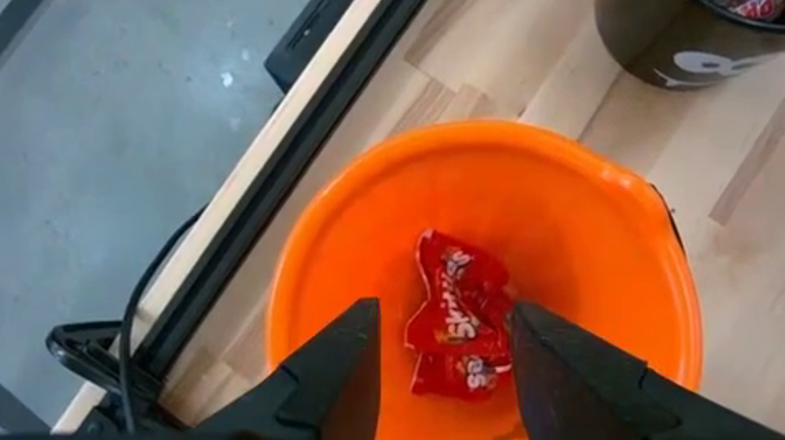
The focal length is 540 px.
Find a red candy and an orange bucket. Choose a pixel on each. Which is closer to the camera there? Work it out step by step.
Red candy: at (457, 338), depth ≈ 29.9 cm
Orange bucket: at (490, 182), depth ≈ 24.7 cm
Comparison: 24.7 < 29.9
Answer: orange bucket
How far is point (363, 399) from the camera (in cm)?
8.0
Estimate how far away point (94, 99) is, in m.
1.28
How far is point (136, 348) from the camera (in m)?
0.34
